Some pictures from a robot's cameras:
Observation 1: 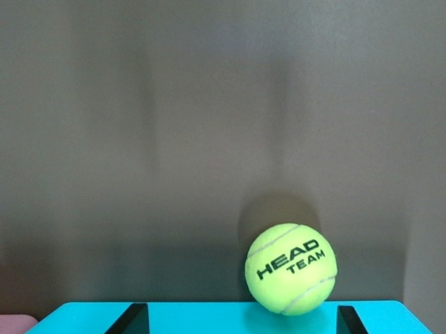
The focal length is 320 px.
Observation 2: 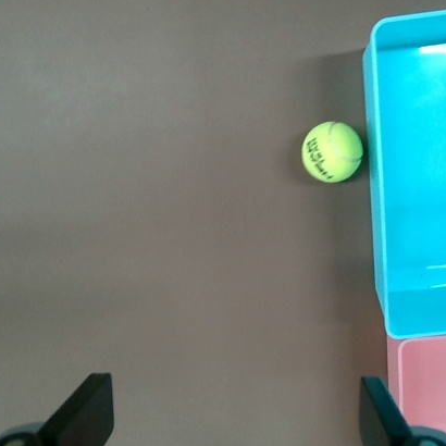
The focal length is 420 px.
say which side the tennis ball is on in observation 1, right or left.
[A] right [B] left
A
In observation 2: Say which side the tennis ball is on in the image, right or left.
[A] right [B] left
A
